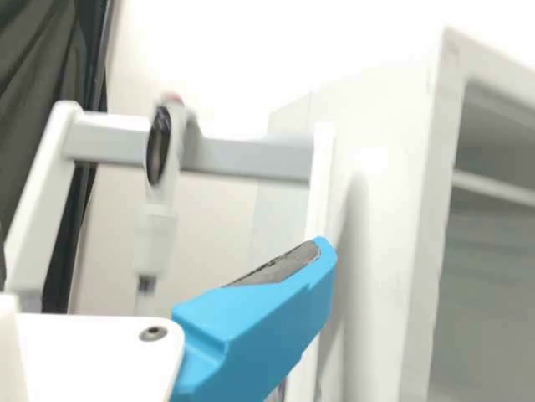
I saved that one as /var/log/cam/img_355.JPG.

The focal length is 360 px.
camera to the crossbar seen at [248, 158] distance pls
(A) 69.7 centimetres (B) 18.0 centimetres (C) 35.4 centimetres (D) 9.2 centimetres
C
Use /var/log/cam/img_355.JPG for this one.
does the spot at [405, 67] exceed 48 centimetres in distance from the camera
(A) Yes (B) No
B
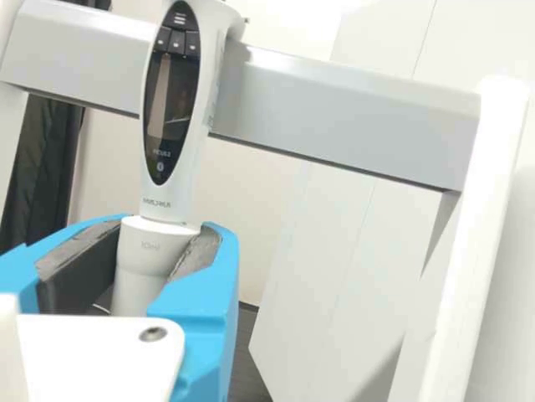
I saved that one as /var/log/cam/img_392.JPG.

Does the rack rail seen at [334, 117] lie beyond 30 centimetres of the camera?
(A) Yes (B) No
B
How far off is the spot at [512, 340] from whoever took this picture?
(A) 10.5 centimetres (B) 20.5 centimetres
B
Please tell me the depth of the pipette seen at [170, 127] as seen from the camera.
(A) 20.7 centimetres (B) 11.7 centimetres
B
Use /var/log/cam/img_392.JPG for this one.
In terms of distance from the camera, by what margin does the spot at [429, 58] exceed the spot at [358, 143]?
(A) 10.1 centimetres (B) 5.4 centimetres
A
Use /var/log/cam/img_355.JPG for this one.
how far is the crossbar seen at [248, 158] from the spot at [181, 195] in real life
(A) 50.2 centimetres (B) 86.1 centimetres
B
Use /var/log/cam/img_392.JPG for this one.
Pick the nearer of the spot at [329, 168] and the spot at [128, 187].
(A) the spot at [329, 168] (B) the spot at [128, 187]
A
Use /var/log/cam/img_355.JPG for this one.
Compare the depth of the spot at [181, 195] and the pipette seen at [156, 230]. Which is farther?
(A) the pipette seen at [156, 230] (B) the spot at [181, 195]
B
